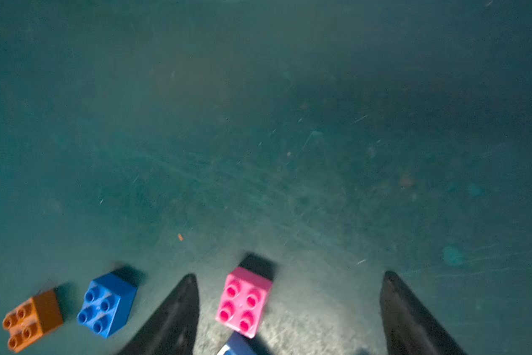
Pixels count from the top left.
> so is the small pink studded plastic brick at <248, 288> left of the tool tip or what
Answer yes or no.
yes
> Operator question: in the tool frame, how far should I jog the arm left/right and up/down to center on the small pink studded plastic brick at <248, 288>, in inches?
1.2 left, then 3.8 down
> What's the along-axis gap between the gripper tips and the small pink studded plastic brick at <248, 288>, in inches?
3.2
